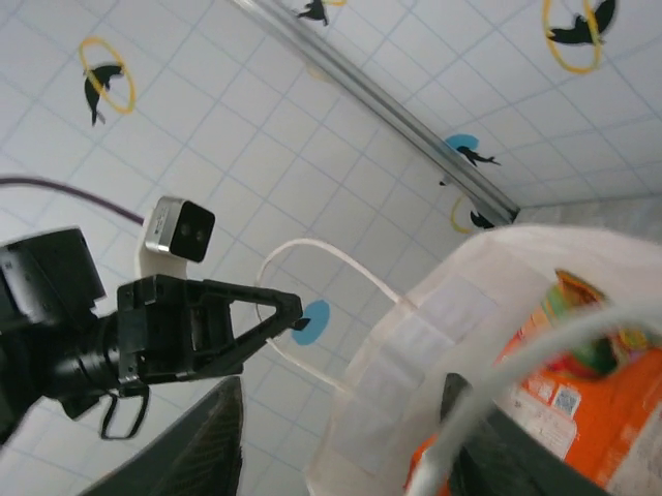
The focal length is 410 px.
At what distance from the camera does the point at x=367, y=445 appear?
About 0.271m.

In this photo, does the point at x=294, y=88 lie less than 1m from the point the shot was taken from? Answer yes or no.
Yes.

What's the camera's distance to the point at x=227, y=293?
About 0.272m.

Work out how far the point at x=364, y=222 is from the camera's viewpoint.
About 0.712m.

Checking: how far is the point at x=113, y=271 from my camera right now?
About 0.602m.

